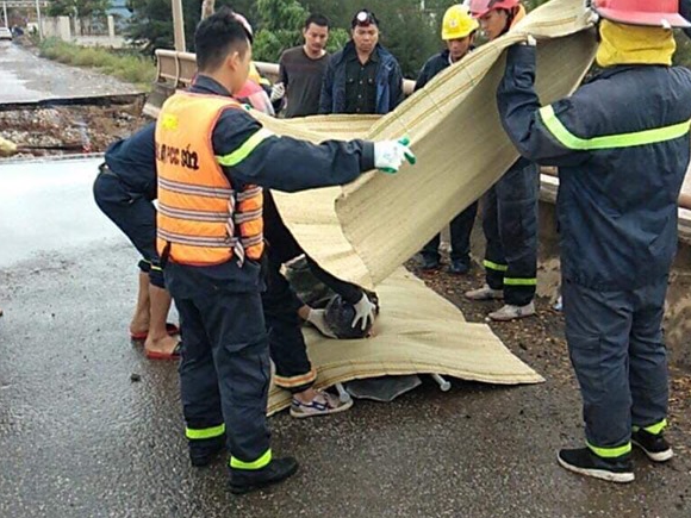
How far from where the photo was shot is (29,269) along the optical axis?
21.8 feet

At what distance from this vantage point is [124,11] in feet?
227

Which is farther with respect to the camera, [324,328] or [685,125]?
[324,328]

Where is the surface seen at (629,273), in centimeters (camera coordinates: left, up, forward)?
(-108, -5, 320)

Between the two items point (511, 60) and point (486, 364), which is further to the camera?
point (486, 364)

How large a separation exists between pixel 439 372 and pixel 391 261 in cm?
73

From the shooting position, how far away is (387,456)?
363cm

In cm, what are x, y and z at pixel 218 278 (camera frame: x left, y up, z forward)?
(48, -7, 319)

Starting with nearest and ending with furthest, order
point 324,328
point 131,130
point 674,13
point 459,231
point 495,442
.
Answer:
1. point 674,13
2. point 495,442
3. point 324,328
4. point 459,231
5. point 131,130

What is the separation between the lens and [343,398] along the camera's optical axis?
408cm

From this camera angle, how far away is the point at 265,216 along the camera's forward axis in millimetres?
3978

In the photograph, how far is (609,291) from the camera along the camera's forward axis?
10.6ft

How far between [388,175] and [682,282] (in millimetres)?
1909

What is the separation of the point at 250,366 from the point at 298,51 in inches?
190

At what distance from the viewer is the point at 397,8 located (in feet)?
86.0

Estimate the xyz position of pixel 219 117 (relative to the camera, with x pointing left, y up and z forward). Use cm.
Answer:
(44, 50, 300)

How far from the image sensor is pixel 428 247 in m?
6.31

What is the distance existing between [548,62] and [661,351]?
1.32 m

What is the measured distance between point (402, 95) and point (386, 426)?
3.35 meters

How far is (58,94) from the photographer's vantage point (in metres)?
19.3

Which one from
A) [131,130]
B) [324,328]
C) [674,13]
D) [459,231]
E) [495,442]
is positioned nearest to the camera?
[674,13]

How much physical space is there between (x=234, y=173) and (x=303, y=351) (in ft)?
4.14

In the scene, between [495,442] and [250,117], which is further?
[495,442]
